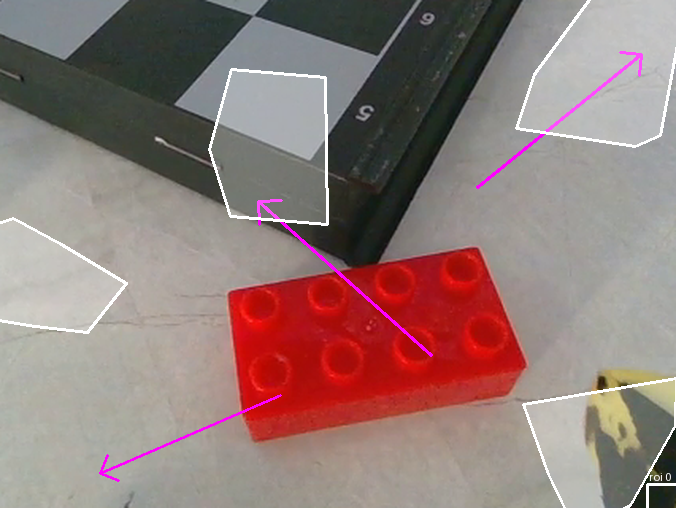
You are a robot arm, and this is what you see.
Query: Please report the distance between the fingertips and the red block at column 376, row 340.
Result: 5.5 centimetres
